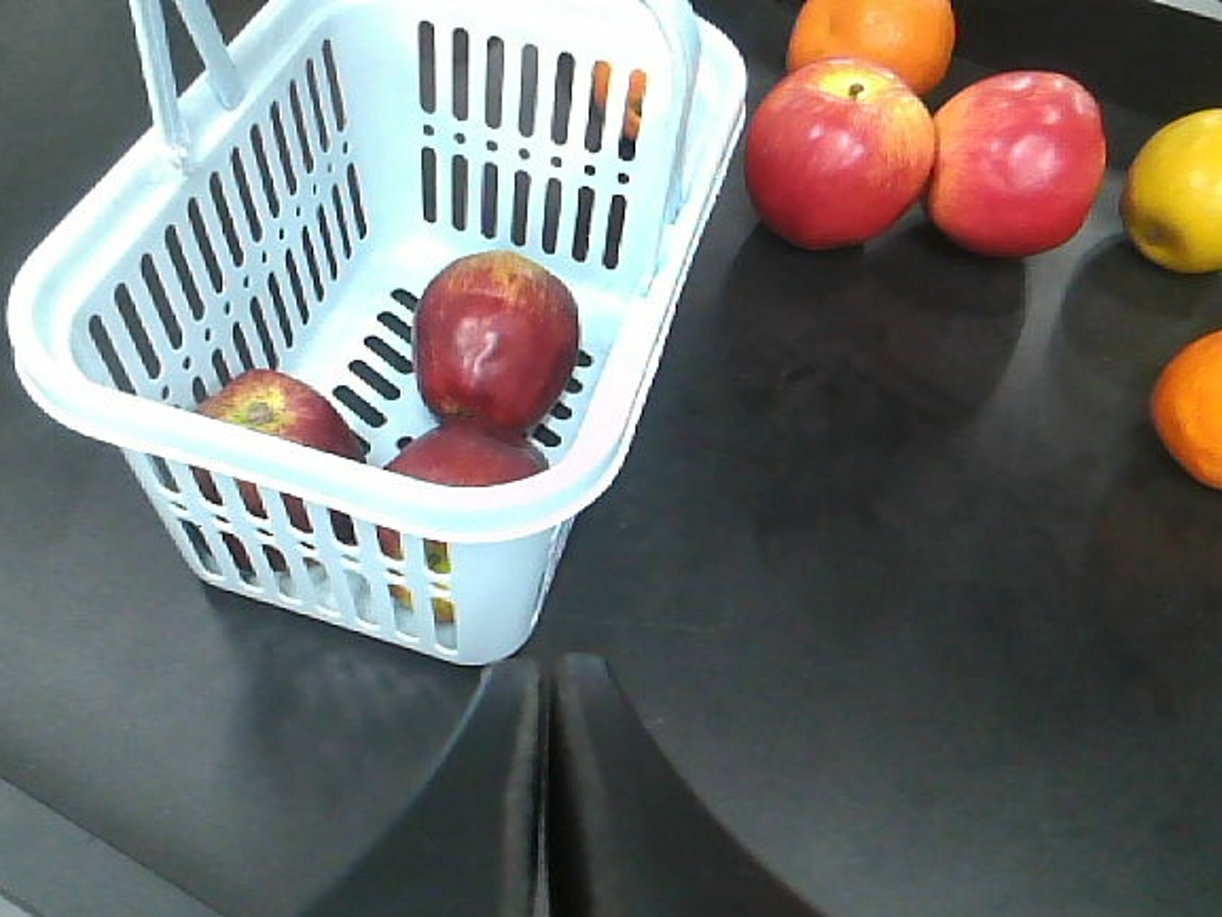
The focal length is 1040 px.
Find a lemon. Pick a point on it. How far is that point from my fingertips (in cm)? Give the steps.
Where the fingertips would meet: at (546, 742), depth ≈ 12.0 cm
Lemon: at (1172, 189), depth ≈ 55.2 cm
Ahead = object depth - fingertip depth = 55.2 - 12.0 = 43.2 cm
Right of the fingertips ≈ 32.9 cm
Down from the fingertips ≈ -18.5 cm
Total distance = sqrt(ahead^2 + right^2 + down^2) = sqrt(43.2^2 + 32.9^2 + (-18.5)^2) = 57.4 cm
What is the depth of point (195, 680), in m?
0.419
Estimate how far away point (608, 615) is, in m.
0.447
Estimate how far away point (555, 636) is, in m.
0.439
